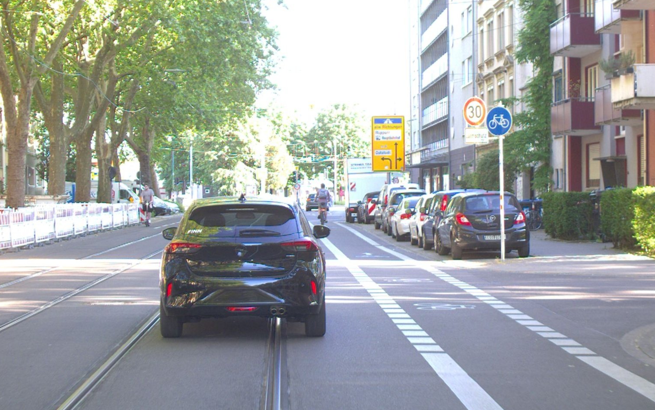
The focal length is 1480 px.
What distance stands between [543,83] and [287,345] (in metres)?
43.9

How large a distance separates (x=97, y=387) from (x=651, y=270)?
16.1m

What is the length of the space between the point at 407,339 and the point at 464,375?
2662mm

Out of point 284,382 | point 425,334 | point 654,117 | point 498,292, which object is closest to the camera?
point 284,382

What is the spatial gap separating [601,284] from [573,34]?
30094 millimetres

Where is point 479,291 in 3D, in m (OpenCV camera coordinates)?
(2.20, 1.25, 21.50)

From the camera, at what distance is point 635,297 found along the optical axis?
20243 millimetres

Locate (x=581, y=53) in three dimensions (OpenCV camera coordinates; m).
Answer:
(9.12, -5.41, 53.38)

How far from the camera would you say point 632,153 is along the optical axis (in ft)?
161

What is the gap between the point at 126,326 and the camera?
16371 millimetres

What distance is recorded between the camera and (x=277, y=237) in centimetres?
1440

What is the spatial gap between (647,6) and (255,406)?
32562mm

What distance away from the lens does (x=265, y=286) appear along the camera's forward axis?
1425 cm

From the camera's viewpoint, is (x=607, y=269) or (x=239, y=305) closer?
(x=239, y=305)

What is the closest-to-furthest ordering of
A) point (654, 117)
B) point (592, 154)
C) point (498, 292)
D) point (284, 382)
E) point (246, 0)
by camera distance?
point (284, 382)
point (498, 292)
point (654, 117)
point (592, 154)
point (246, 0)

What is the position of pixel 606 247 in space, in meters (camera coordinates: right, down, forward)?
(6.38, 0.96, 33.99)

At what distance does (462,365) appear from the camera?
1296 cm

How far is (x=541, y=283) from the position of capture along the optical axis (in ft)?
76.9

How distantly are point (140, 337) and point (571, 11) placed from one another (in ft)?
143

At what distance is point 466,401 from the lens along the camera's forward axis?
10.7m

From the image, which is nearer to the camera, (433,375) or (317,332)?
(433,375)

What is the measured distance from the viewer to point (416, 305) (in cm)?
1922

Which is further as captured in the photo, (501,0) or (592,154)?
(501,0)
